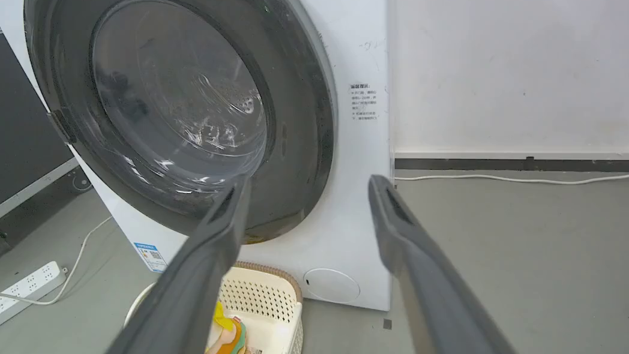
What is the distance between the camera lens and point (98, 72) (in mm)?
448

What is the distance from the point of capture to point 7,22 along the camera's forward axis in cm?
42.1

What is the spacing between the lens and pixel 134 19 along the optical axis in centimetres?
38.7

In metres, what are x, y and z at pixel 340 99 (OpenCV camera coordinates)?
(0.031, -0.095, 0.360)

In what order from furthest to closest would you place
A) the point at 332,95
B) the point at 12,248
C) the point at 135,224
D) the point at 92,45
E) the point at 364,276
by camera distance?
1. the point at 12,248
2. the point at 135,224
3. the point at 364,276
4. the point at 92,45
5. the point at 332,95

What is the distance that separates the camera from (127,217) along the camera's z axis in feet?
2.103

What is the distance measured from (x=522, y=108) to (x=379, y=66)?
71.1 cm

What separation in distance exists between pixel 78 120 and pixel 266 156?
351mm

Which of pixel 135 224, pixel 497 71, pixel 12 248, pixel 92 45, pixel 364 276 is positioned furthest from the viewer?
pixel 12 248

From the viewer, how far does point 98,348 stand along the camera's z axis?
2.076 feet

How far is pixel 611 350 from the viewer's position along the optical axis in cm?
51.5

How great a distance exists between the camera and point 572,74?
2.448ft

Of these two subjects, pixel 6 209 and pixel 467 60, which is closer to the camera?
pixel 467 60

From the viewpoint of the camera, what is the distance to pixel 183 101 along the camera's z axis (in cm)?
48.2

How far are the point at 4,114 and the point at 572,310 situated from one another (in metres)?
1.650

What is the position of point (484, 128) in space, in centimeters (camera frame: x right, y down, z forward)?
(50.0, -14.3, 88.3)

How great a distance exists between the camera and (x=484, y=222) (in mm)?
798

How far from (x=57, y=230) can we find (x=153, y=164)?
881 millimetres

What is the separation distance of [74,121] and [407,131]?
0.848 meters

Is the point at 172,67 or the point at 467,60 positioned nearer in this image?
the point at 172,67

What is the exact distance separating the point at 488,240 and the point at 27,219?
5.475 ft

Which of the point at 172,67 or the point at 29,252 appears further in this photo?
the point at 29,252

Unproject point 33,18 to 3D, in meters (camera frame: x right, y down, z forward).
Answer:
(-0.390, -0.220, 0.370)
